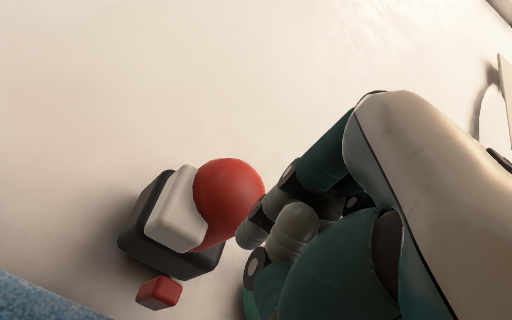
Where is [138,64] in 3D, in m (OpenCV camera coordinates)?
(-0.101, -0.082, 0.354)

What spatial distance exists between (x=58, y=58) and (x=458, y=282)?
321 millimetres

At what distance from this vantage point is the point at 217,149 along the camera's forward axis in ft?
1.201

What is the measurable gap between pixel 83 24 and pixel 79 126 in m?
0.094

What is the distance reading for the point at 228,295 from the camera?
0.317m

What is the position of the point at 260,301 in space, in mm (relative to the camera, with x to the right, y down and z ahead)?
(2, 48, 139)

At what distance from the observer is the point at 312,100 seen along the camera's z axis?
1.540 ft

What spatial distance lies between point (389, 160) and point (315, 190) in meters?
0.058

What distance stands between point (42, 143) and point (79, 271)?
0.299 feet

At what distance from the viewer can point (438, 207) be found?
8.5cm

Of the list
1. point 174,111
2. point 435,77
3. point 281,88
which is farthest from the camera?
point 435,77

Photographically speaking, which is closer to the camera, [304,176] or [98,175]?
[304,176]

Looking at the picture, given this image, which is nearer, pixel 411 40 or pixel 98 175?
pixel 98 175

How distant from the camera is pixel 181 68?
14.93 inches

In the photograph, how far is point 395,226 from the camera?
9.5cm

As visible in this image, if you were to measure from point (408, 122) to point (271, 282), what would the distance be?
0.068 m

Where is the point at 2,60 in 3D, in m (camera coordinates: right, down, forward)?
(-0.178, -0.070, 0.290)

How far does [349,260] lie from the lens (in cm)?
9.6

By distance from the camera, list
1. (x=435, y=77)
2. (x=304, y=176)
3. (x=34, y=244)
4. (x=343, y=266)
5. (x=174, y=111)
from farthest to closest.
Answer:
(x=435, y=77) > (x=174, y=111) > (x=34, y=244) > (x=304, y=176) > (x=343, y=266)

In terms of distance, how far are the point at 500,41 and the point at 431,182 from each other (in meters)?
1.031

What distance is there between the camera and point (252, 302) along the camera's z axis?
1.008 feet

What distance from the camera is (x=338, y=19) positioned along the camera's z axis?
22.53 inches
